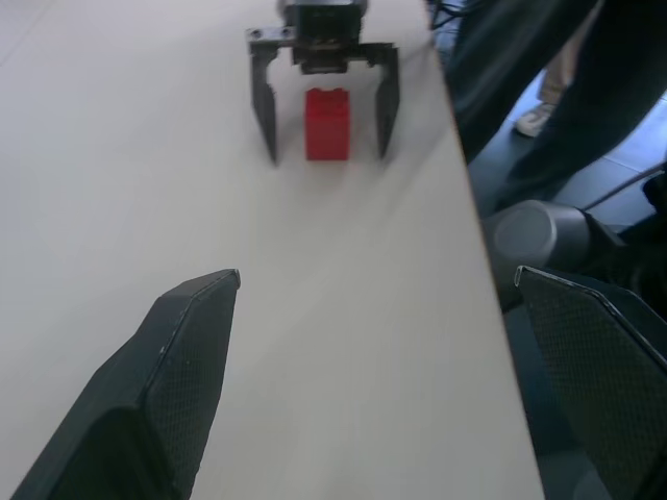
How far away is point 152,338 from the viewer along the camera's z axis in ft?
0.21

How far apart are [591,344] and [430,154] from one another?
23.5 cm

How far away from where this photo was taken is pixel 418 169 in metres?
0.28

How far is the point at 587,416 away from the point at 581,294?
0.02 metres

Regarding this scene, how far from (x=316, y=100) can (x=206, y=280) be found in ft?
0.70

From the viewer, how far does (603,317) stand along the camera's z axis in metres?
0.07

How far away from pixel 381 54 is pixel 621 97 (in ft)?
2.86

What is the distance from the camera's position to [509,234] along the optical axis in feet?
1.44

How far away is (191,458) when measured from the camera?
0.07 m

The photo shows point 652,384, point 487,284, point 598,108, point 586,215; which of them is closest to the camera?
point 652,384

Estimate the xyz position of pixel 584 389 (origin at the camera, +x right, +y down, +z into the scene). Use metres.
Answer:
(0.046, 0.025, 0.075)

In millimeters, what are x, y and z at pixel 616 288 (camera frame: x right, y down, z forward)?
(54, 7, 78)

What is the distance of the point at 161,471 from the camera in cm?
6.1

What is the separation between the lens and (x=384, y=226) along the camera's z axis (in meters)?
0.26

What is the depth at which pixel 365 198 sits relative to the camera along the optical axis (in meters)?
0.27

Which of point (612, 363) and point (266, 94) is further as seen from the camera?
point (266, 94)

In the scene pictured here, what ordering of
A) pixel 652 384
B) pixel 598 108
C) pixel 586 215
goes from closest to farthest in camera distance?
1. pixel 652 384
2. pixel 586 215
3. pixel 598 108

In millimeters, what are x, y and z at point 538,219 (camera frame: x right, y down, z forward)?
(206, -33, 412)

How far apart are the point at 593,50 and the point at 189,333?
3.563 feet

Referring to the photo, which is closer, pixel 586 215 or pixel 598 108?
pixel 586 215

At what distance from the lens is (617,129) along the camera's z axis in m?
0.90
